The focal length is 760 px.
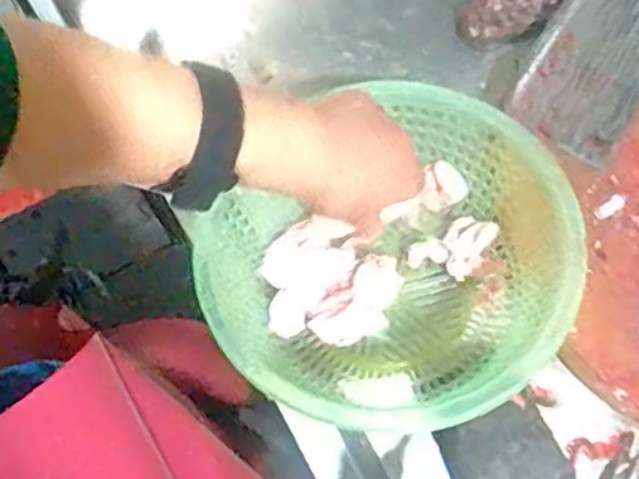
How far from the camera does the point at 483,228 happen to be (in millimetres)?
572

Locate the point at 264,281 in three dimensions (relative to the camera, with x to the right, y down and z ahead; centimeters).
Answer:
(-4.1, 3.1, 56.5)

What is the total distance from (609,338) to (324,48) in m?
0.336

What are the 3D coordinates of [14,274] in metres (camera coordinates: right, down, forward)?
(-0.190, 0.022, 0.475)

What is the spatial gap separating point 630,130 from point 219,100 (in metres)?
0.354

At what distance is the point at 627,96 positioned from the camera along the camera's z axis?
1.954 ft

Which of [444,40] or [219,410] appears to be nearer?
[219,410]

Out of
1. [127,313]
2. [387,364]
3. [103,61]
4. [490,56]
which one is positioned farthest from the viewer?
[490,56]

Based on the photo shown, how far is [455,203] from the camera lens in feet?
1.933

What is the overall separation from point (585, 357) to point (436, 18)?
31.0 cm

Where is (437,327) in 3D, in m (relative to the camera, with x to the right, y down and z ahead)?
(0.088, 0.065, 0.560)

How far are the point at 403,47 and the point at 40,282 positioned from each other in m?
0.361

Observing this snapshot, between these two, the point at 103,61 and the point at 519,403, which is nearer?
the point at 103,61

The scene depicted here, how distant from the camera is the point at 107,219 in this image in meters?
0.495

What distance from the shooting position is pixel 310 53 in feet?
2.181

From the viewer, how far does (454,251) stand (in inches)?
22.56

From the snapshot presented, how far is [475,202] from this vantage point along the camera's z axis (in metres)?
0.577

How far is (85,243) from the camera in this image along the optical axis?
494mm

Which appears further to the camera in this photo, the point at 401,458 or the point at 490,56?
the point at 490,56

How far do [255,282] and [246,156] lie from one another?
0.627 feet

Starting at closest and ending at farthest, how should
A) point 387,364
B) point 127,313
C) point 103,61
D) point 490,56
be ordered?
point 103,61 < point 127,313 < point 387,364 < point 490,56

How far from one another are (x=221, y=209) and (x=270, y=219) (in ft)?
0.165

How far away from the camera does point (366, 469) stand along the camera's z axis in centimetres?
55.0
